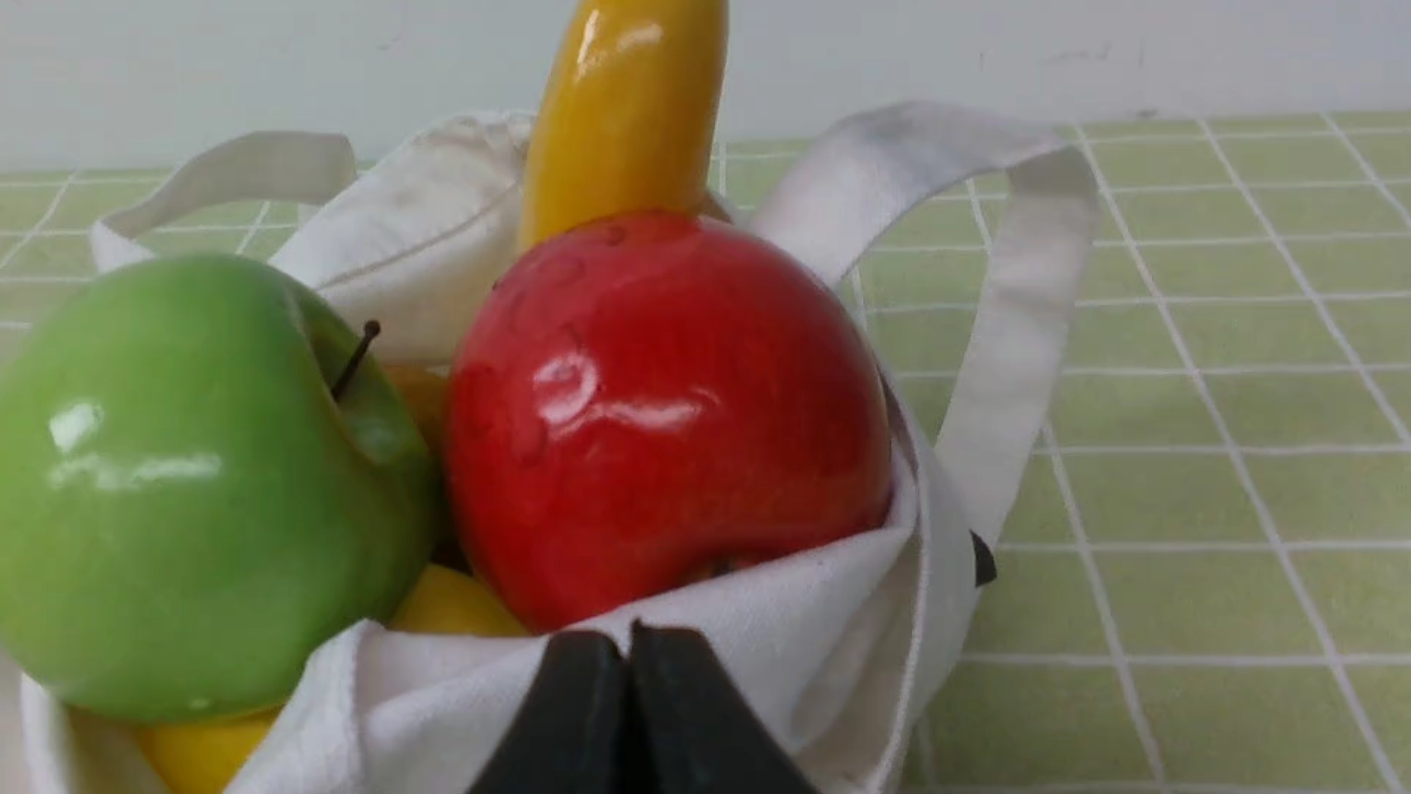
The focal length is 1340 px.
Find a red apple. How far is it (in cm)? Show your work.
Position in the image: (668, 419)
Edge pixels: (446, 466), (858, 336)
Apparent span = √((858 - 446)² + (466 - 336)²) = 432 px
Real span ≈ 7.3 cm
Distance = focal length · real span / apparent span = 1340 · 7.3 / 432 = 22.6 cm
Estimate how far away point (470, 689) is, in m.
0.208
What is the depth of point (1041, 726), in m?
0.316
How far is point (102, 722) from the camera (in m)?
0.238
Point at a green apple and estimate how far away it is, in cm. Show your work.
Position in the image: (202, 508)
Edge pixels: (46, 318), (309, 652)
Apparent span = √((309 - 46)² + (652 - 318)²) = 425 px
Real span ≈ 7.1 cm
Distance = focal length · real span / apparent span = 1340 · 7.1 / 425 = 22.4 cm
